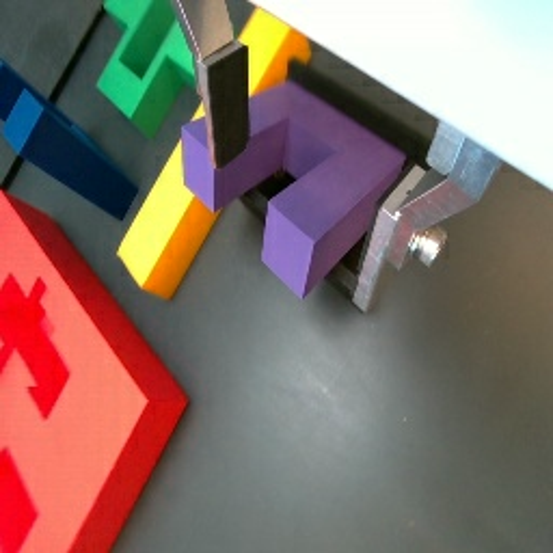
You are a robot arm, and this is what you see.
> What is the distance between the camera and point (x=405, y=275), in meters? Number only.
0.232
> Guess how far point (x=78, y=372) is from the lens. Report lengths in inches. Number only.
9.5
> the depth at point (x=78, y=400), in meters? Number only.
0.238
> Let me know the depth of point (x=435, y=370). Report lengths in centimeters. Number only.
21.5
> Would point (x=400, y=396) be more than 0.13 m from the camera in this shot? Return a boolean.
true
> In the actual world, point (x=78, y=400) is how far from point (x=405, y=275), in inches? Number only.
9.4
